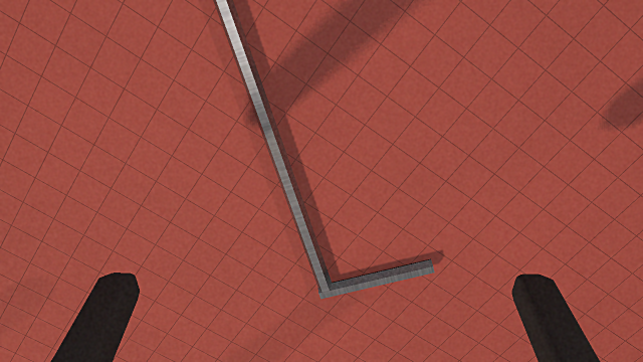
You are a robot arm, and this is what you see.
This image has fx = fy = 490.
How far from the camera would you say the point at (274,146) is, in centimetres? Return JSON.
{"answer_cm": 11.3}
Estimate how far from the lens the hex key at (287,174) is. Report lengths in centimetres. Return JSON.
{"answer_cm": 11.6}
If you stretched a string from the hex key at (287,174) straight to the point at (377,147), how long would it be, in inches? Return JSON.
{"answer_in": 0.9}
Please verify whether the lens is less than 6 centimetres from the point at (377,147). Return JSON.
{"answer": false}
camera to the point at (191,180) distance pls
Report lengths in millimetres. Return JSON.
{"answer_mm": 121}
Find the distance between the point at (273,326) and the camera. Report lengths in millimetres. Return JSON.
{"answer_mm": 139}
